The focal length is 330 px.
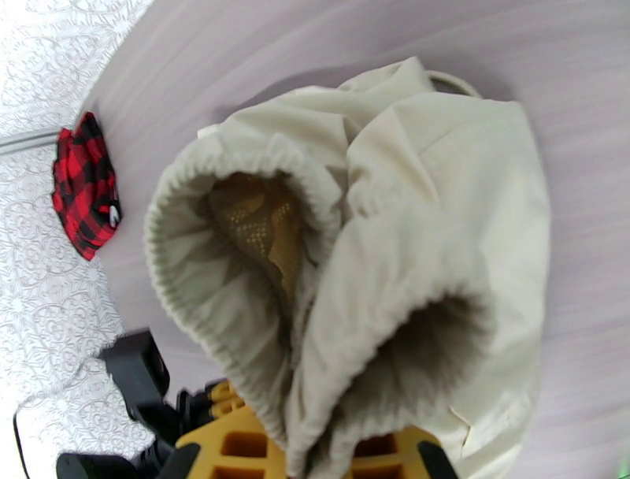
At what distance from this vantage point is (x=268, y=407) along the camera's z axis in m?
0.059

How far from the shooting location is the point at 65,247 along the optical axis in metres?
0.554

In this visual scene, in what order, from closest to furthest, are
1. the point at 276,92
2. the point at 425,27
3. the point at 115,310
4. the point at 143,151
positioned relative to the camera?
1. the point at 425,27
2. the point at 276,92
3. the point at 143,151
4. the point at 115,310

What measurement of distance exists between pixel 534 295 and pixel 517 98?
0.124 meters

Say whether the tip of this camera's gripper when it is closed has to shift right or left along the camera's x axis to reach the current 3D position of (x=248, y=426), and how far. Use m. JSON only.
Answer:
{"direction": "left", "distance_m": 0.018}

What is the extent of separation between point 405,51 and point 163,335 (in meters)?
0.494

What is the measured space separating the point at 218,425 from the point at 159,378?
16.3 centimetres

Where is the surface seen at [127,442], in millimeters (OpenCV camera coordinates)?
(-431, 461, 557)

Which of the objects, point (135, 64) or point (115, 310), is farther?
point (115, 310)

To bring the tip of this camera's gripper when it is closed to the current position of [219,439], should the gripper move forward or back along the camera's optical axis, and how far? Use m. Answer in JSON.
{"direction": "back", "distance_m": 0.027}

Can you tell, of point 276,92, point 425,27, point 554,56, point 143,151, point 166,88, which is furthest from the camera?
point 143,151

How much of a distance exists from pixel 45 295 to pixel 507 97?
0.781 metres

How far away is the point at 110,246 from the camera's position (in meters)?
0.504

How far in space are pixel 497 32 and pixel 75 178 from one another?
22.50 inches

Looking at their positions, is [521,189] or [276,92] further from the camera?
[276,92]

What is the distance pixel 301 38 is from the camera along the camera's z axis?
224mm

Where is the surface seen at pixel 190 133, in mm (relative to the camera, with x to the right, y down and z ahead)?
(-130, -115, 317)

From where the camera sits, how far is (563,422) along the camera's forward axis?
18.3 centimetres

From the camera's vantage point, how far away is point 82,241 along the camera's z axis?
1.564 ft

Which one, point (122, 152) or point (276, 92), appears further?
point (122, 152)

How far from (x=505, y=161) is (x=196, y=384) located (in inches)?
19.64

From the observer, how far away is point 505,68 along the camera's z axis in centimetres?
15.8

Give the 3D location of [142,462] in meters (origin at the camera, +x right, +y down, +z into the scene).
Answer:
(-0.150, 0.191, 0.206)

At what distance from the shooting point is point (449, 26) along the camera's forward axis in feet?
0.549

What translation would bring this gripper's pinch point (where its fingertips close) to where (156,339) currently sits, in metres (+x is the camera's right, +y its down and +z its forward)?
(-0.269, 0.115, 0.406)

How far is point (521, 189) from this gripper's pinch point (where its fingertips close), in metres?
0.160

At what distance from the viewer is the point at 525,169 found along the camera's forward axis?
0.158 m
